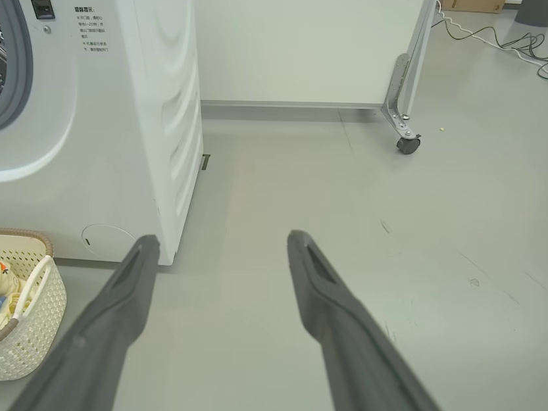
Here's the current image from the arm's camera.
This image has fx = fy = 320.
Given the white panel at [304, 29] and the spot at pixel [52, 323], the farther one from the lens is the white panel at [304, 29].
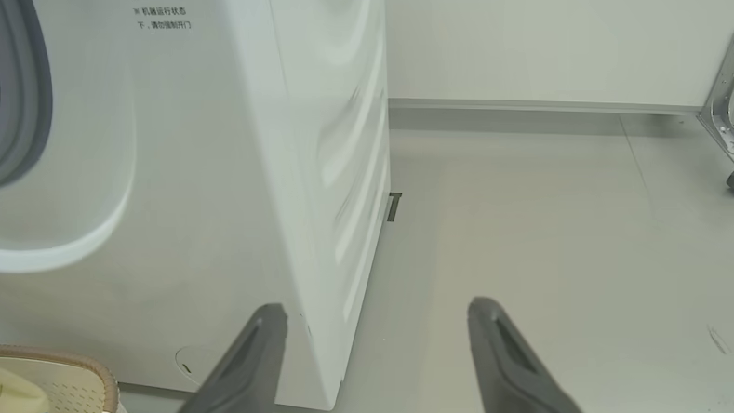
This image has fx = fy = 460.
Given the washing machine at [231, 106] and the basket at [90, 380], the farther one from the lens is the basket.
